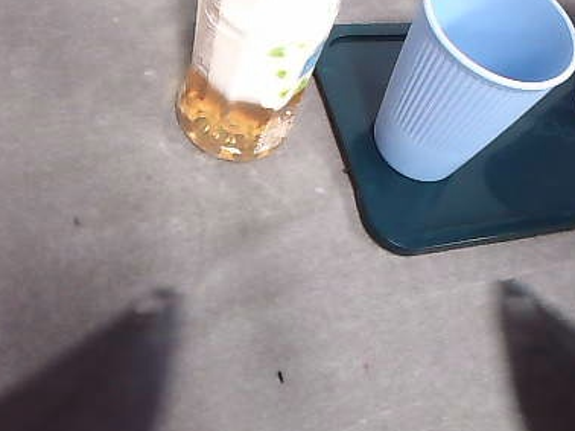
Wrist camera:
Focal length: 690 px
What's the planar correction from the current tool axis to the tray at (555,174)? Right: 0.136 metres, then down: 0.103 metres.
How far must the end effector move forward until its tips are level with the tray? 0.295 metres.
